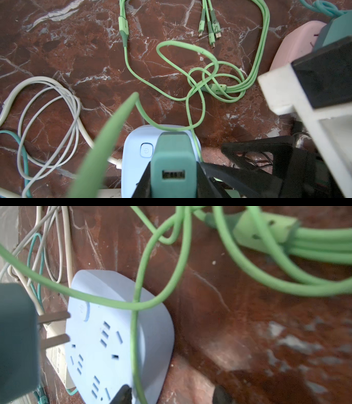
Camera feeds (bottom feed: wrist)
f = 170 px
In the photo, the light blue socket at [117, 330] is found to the left of the gripper.
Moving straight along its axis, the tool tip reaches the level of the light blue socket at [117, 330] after 2.3 cm.
